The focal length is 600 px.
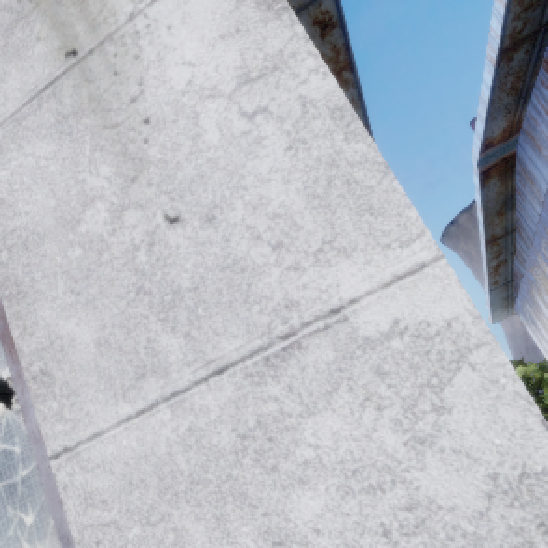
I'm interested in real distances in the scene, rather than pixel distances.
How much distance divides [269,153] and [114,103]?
67 cm

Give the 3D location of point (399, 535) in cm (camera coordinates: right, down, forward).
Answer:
(32, 68, 156)

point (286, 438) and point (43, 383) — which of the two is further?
point (43, 383)

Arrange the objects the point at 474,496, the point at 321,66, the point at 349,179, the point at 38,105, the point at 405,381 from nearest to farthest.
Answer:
the point at 474,496
the point at 405,381
the point at 349,179
the point at 321,66
the point at 38,105

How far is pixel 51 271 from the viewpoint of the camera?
6.97 ft

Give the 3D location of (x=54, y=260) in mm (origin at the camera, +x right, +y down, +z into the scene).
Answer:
(-816, -51, 2131)

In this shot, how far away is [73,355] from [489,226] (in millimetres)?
11510

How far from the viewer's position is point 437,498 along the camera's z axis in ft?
5.14

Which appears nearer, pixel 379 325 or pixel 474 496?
pixel 474 496

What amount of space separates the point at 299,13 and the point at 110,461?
408 centimetres

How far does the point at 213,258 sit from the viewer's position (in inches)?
76.5

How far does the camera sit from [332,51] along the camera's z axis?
5620 millimetres

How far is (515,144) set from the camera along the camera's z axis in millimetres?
10370

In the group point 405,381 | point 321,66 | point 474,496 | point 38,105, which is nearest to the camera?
point 474,496

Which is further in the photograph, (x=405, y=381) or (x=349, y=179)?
(x=349, y=179)

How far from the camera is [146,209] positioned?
6.80 ft

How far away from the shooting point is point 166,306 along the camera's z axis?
1.94 m

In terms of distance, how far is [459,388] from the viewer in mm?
1632

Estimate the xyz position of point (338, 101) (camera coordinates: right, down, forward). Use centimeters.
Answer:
(17, -51, 197)

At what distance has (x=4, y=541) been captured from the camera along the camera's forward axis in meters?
18.9

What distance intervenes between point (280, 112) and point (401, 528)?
50.8 inches

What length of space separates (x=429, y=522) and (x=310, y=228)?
0.88 metres

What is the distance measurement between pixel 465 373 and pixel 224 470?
71 centimetres
